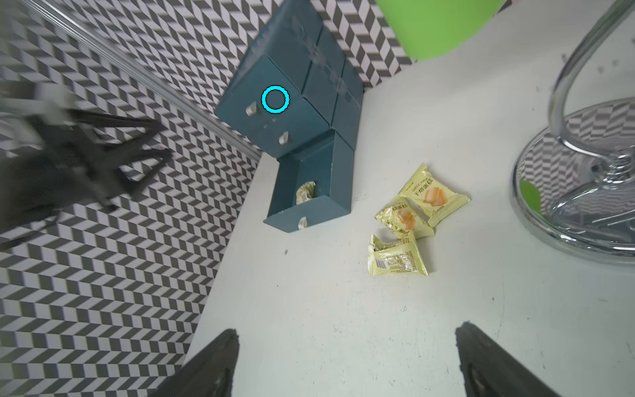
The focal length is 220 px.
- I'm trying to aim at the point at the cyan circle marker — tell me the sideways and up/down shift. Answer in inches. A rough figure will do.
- 4 inches to the left and 3 inches up.
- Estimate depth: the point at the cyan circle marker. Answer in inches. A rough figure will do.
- Approximately 15 inches.
